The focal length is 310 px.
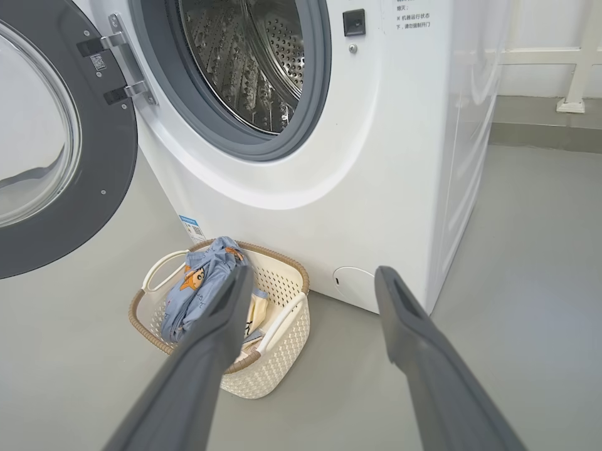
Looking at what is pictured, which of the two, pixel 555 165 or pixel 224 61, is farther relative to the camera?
pixel 555 165

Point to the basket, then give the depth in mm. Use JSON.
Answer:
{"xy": [279, 351], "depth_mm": 426}

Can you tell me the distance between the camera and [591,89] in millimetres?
895

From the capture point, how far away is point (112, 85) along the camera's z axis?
18.91 inches

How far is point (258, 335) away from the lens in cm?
55.1

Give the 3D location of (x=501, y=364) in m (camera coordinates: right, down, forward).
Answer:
(0.293, 0.203, 0.446)

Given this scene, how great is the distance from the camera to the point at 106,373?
22.54 inches

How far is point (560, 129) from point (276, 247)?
0.844 meters

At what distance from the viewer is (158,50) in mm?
461

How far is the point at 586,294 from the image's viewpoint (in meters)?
0.503

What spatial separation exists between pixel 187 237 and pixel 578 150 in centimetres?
109.9

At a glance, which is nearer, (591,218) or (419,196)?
(419,196)

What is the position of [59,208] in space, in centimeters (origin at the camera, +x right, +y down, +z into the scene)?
(-37.4, -2.6, 47.7)

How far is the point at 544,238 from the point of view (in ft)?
2.013

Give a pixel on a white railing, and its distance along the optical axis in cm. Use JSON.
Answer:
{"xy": [580, 62], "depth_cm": 77.5}

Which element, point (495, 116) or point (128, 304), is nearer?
point (128, 304)

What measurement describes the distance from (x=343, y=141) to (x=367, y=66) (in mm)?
89

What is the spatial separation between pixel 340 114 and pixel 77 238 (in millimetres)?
471

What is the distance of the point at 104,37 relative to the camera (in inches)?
17.86
